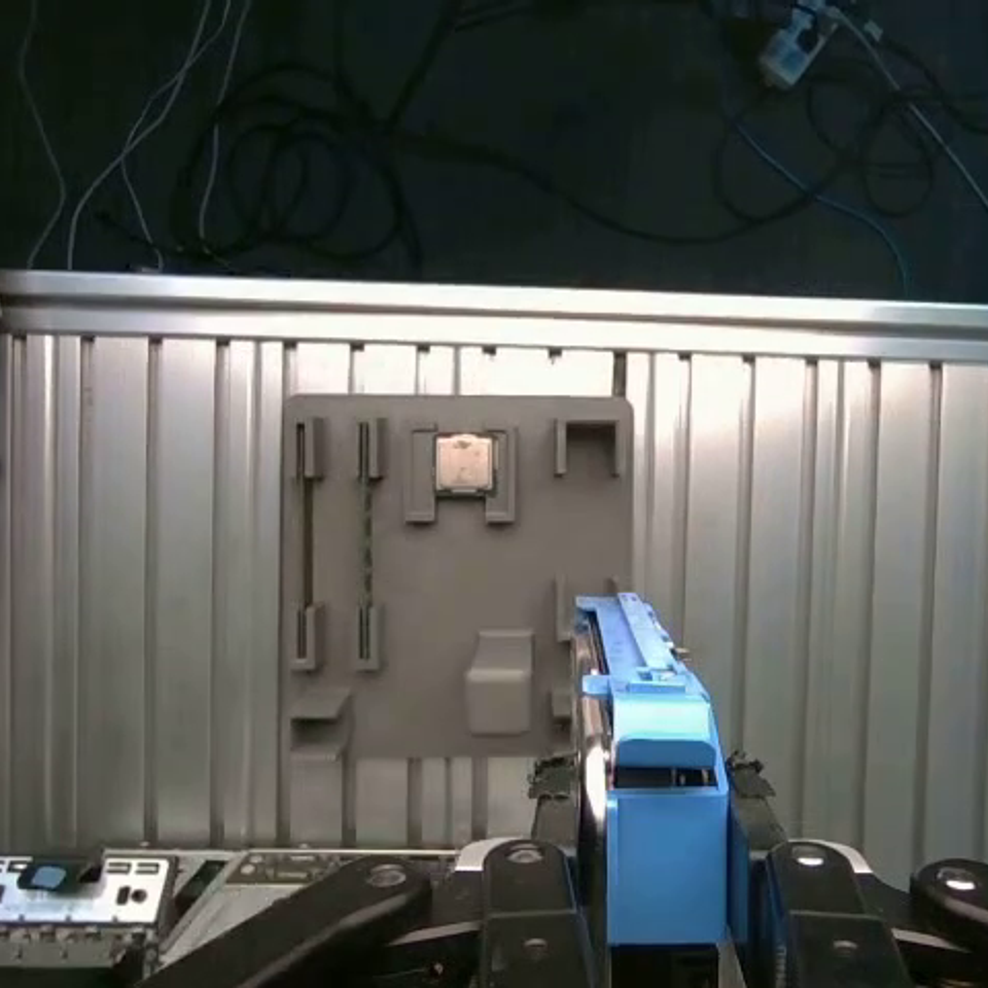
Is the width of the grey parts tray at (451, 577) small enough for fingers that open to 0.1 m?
no

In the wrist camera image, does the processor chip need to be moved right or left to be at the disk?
right

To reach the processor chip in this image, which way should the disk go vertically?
up

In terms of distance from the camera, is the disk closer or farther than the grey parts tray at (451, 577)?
closer

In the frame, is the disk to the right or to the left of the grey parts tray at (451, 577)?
right

